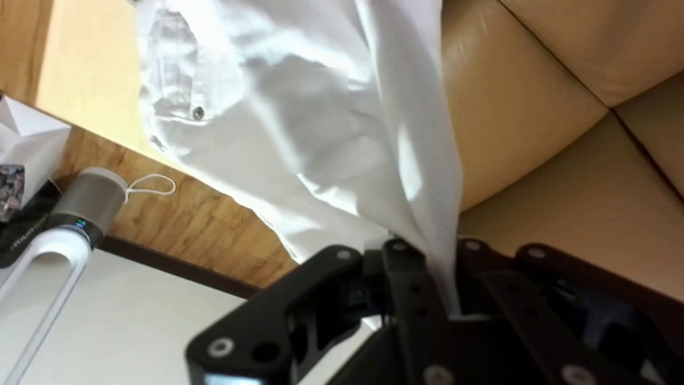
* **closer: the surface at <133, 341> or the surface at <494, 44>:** surface at <494, 44>
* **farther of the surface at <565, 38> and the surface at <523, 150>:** surface at <523, 150>
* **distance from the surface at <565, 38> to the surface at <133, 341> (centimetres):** 212.4
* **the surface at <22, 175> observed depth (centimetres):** 149.2
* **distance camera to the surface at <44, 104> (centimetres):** 94.8
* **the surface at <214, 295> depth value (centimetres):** 228.0
